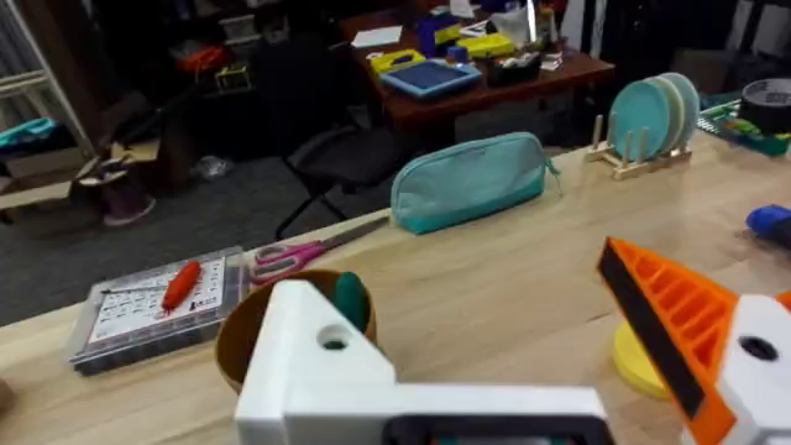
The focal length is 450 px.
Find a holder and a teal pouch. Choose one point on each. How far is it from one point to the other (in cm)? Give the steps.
Holder: at (627, 168), depth: about 66.3 cm
Teal pouch: at (471, 179), depth: about 62.2 cm
Offset in the image plane: about 23.8 cm
Depth offset = 66.3 - 62.2 = 4.1 cm
Straight-line distance = sqrt(offset in the image plane^2 + depth offset^2) = sqrt(23.8^2 + 4.1^2) = 24.2 cm
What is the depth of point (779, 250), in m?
0.51
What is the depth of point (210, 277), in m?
0.57
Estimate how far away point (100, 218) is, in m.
2.75
